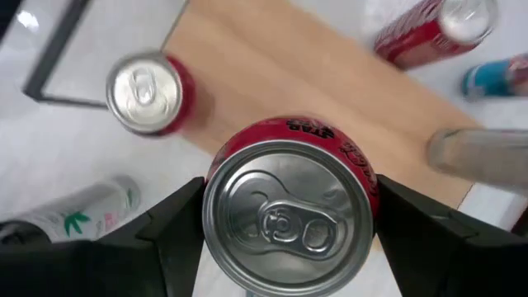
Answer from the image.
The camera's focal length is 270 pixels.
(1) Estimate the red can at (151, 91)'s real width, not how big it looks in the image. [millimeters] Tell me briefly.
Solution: To fit around the red can at (151, 91), the fingers should spread 60 mm.
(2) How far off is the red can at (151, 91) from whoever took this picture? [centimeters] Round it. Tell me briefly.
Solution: The range from the camera to the red can at (151, 91) is 19 cm.
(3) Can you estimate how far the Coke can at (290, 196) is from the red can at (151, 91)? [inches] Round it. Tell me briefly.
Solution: The distance from the red can at (151, 91) to the Coke can at (290, 196) is 6 in.
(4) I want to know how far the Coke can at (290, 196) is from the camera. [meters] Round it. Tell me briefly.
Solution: The Coke can at (290, 196) has a depth from the camera of 0.09 m.
